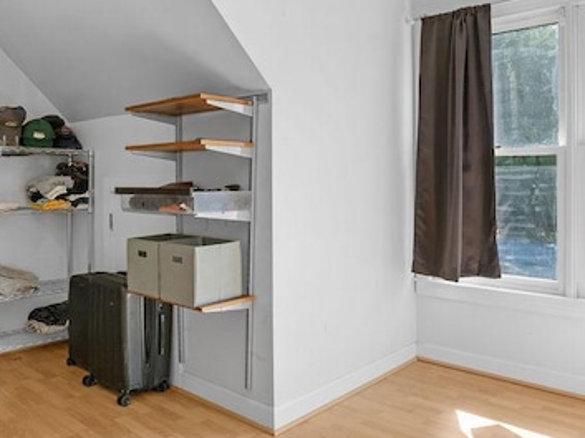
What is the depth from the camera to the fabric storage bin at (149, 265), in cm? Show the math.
Edge pixels: (155, 234), (155, 297)
Actual span parallel to the image plane ≈ 32.6 cm
Span in pixels = 297 - 234 = 63 px
Focal length ≈ 550 px
Depth = focal length × actual span / span in pixels = 550 × 32.6 / 63 = 284.6 cm
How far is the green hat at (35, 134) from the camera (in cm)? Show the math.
Edge pixels: (20, 136), (55, 136)
Actual span parallel to the image plane ≈ 24.8 cm
Span in pixels = 55 - 20 = 35 px
Depth = focal length × actual span / span in pixels = 550 × 24.8 / 35 = 389.7 cm
